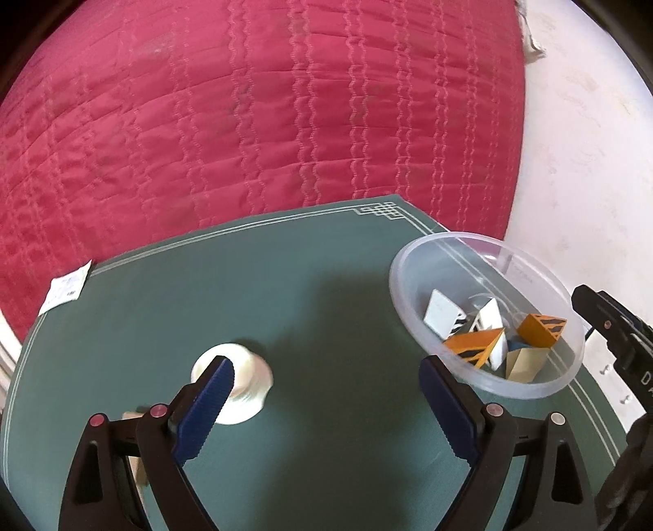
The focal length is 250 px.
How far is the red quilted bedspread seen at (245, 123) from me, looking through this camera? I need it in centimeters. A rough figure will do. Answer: The red quilted bedspread seen at (245, 123) has a depth from the camera of 33cm.
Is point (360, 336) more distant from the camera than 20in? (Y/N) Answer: N
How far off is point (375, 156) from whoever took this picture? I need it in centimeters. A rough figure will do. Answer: The camera is separated from point (375, 156) by 44cm.
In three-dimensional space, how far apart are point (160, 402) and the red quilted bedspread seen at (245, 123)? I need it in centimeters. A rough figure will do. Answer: The direct distance between point (160, 402) and the red quilted bedspread seen at (245, 123) works out to 40cm.
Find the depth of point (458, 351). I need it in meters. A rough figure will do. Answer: Seen from the camera, point (458, 351) lies at a depth of 0.17m.
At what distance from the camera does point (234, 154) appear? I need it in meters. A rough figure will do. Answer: The distance between the lens and point (234, 154) is 0.36m.
